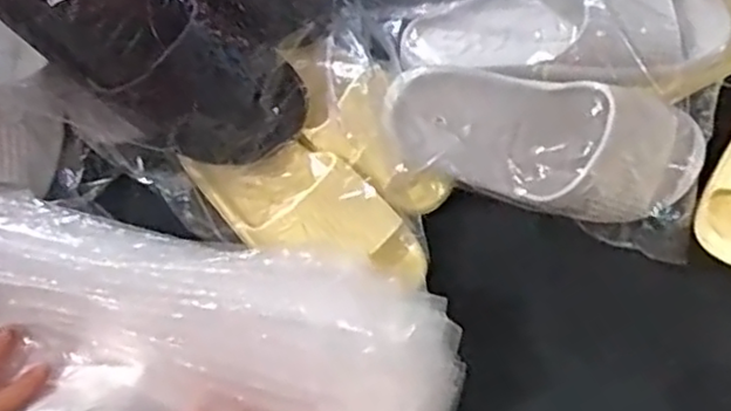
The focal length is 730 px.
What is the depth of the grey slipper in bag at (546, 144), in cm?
58.7
